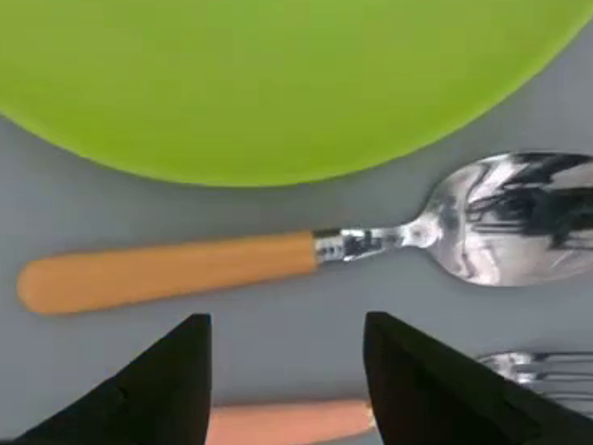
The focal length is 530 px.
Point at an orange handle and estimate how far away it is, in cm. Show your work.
Location: (76, 282)
Opposite edges: (17, 288), (315, 260)
Size in the image = √((315 - 17)² + (288 - 260)²) = 299 px
Physical size ≈ 9.5 cm
Distance = focal length × physical size / size in the image = 530 × 9.5 / 299 = 16.8 cm
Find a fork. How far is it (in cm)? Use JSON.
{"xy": [252, 429], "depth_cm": 16.9}
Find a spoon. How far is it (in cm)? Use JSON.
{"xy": [532, 216], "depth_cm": 16.5}
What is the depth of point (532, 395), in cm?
6.9
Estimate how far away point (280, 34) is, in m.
0.163
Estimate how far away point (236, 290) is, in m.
0.174
